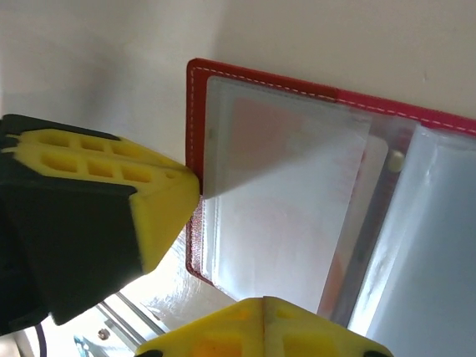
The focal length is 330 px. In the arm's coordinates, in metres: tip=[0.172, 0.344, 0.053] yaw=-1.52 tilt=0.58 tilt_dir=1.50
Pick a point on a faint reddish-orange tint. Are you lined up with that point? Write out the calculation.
Faint reddish-orange tint: pixel (337, 277)
Going straight down, the gripper lands at: (313, 261)
Error right in the picture ≈ 0.010 m
Error up in the picture ≈ -0.003 m
Picture right, in the arm's axes = (cos(yaw), sin(yaw)) = (cos(-1.52), sin(-1.52)) = (0.051, -0.999)
Picture up, in the arm's axes = (-sin(yaw), cos(yaw)) = (0.999, 0.051)
Move = error right × picture right + error up × picture up = 0.010 × (0.051, -0.999) + (-0.003) × (0.999, 0.051) = (-0.002, -0.010) m
Target = tip + move = (0.172, 0.344) + (-0.002, -0.010) = (0.170, 0.334) m
Length of the move = √((-0.002)² + (-0.010)²) = 0.010 m
Lined up (within 0.02 m)? 0.010 < 0.02, so yes
